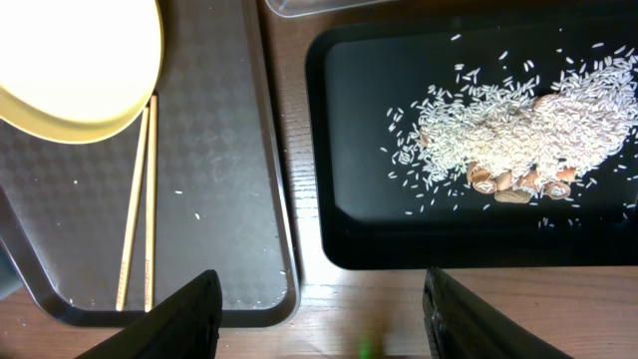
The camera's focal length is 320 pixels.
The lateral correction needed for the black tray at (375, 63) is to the right.
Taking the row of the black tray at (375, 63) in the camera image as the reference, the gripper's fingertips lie below it.
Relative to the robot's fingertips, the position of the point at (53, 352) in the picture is lower.
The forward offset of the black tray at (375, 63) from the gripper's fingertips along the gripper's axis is 186 mm.
